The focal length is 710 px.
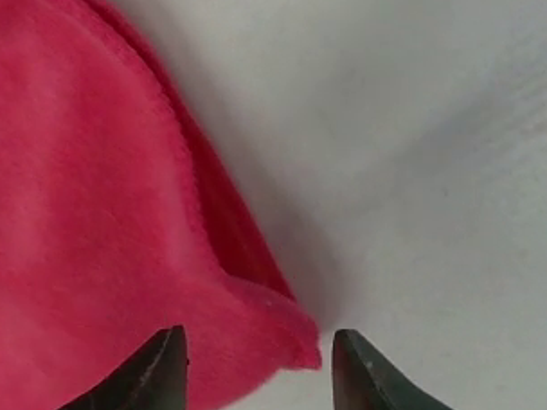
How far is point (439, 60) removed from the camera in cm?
17.9

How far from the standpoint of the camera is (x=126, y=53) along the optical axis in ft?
0.597

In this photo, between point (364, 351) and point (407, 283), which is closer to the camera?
point (364, 351)

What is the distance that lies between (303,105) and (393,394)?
0.103 m

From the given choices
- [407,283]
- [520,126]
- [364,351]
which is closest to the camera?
[364,351]

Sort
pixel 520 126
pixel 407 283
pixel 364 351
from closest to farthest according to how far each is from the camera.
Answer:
pixel 364 351, pixel 520 126, pixel 407 283

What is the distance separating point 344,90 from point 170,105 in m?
0.045

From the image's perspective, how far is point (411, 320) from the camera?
205mm

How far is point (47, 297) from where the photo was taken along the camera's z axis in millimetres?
213

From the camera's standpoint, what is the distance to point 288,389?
0.221 meters

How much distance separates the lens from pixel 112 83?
0.187 m

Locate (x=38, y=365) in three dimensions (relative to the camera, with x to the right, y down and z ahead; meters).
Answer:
(-0.075, 0.052, 0.223)

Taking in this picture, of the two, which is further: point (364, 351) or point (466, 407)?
point (466, 407)

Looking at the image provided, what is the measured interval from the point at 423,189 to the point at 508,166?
2.2cm

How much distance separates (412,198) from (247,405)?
8.8cm

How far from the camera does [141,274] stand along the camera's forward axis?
0.205 m

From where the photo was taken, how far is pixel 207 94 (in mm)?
193

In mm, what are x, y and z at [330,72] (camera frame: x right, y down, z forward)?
(15, -34, 185)

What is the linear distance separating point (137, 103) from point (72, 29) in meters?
0.024

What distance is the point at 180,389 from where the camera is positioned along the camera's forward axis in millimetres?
132

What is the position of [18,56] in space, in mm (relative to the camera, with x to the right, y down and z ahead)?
(-69, -40, 193)

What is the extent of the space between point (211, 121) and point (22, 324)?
0.089 meters
